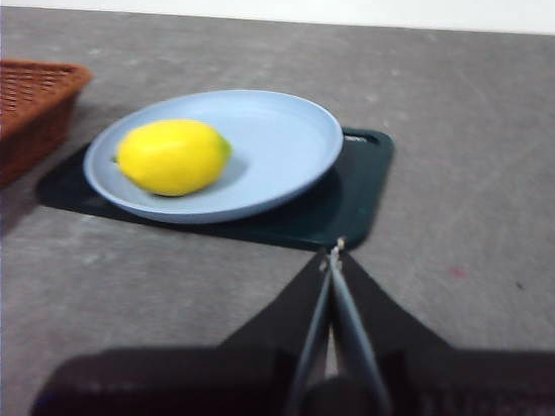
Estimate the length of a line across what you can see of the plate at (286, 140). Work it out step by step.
Actual size ≈ 19.4 cm
Opposite edges: (85, 175), (341, 138)
Apparent size = √((341 - 85)² + (175 - 138)²) = 259 px
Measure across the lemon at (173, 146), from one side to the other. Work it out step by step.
Actual size ≈ 5.6 cm
Opposite edges: (173, 119), (173, 195)
Apparent size = 195 - 119 = 76 px
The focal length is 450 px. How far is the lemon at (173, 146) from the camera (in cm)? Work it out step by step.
Distance = focal length · actual size / apparent size = 450 · 5.6 / 76 = 33.2 cm
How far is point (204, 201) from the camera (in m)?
0.34
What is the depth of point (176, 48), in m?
0.66
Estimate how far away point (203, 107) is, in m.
0.44
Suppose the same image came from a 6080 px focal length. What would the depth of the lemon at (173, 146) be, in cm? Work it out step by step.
Distance = focal length · actual size / apparent size = 6080 · 5.6 / 76 = 448.0 cm
